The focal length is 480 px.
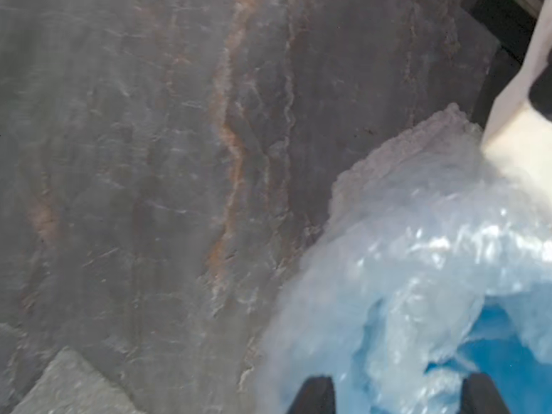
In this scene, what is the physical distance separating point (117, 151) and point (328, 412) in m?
0.24

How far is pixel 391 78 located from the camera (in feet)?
0.85

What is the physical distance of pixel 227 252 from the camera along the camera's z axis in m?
0.29

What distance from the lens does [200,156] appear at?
28.9cm

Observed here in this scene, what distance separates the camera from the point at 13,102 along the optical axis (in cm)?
30.7

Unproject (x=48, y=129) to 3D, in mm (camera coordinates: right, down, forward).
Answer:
(-124, -44, 305)

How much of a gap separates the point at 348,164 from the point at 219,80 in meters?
0.09

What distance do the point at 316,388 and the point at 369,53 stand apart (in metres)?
0.21

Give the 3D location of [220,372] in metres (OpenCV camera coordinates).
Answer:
(-0.027, 0.086, 0.305)

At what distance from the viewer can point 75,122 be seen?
0.989 feet

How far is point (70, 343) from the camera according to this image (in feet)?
1.05

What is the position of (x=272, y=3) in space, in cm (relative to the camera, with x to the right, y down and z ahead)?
(-0.1, -10.9, 26.8)

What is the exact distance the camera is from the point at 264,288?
0.29 m

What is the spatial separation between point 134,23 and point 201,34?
38 millimetres

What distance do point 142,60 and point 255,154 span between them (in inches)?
3.21

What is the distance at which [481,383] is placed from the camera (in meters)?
0.09

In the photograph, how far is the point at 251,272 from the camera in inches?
11.53

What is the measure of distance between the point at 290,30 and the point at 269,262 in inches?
4.93
